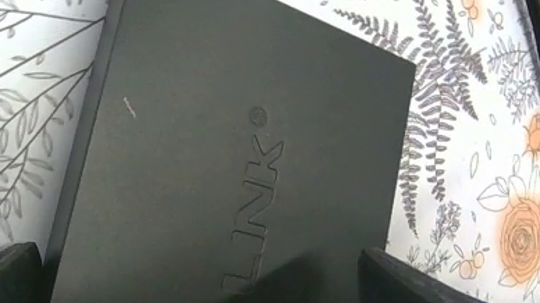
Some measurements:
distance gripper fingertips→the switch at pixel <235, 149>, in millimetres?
32 millimetres.
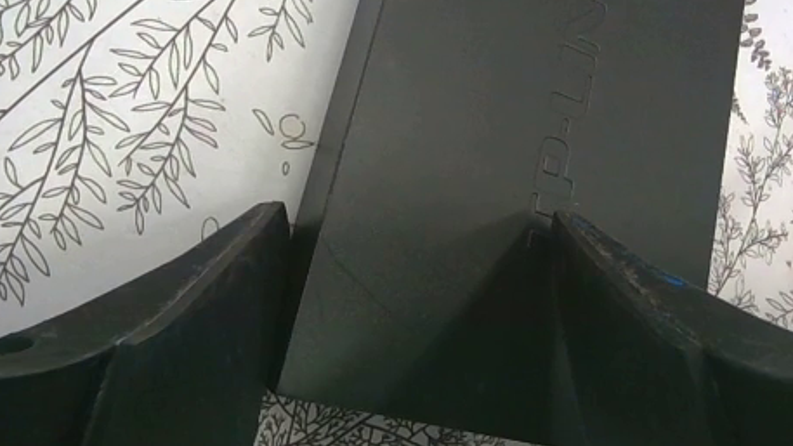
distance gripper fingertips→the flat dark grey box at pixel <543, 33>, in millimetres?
54 millimetres.
